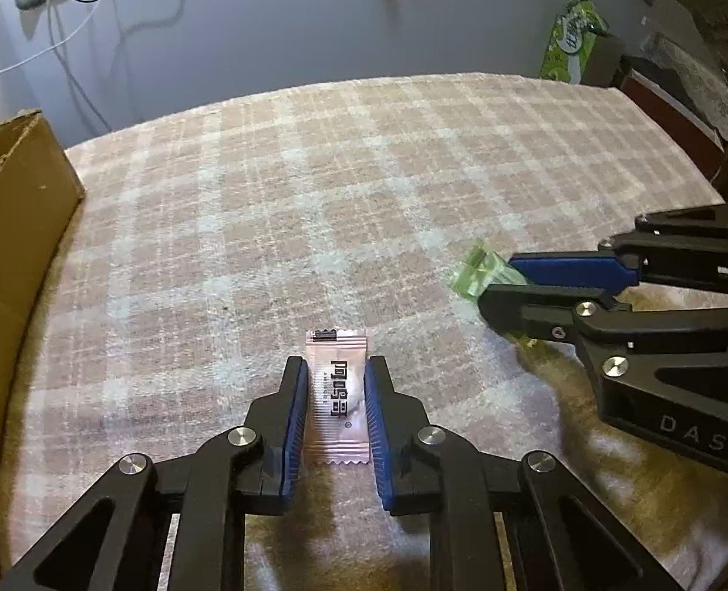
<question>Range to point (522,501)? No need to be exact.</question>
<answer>7 centimeters</answer>
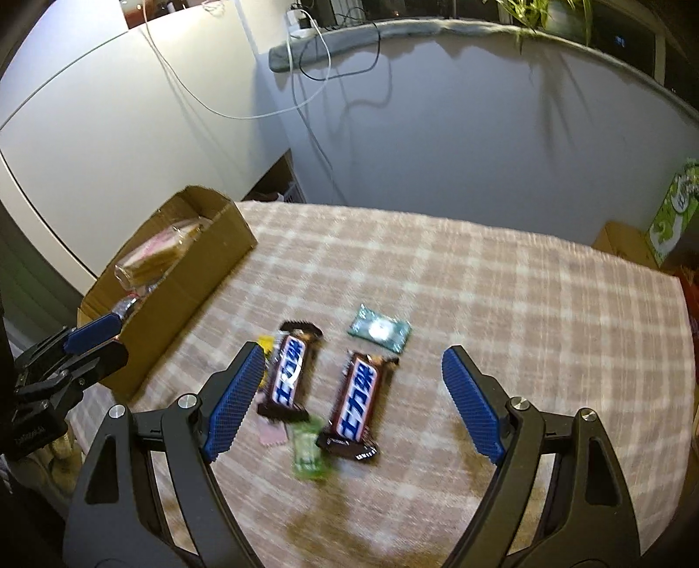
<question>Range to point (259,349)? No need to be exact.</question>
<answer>11 centimeters</answer>
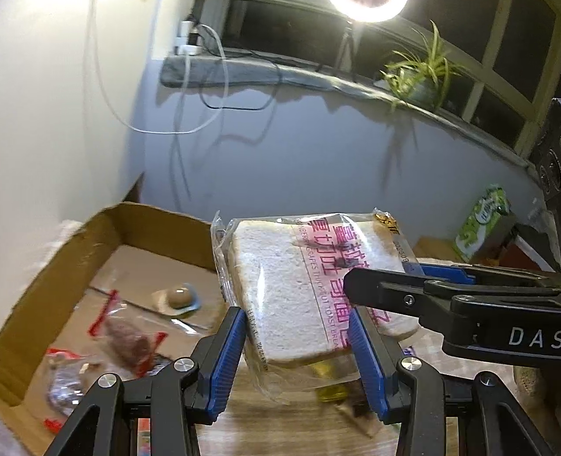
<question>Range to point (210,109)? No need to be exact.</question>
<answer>62 centimeters</answer>
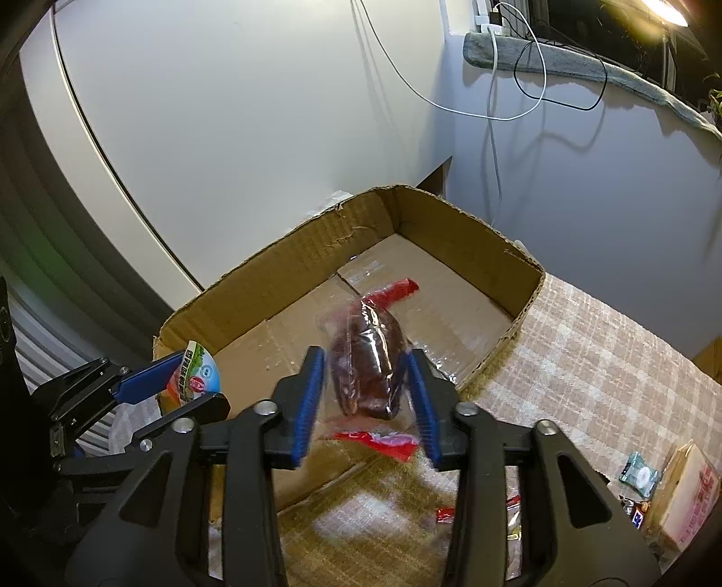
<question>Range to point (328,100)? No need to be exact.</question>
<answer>30 centimeters</answer>
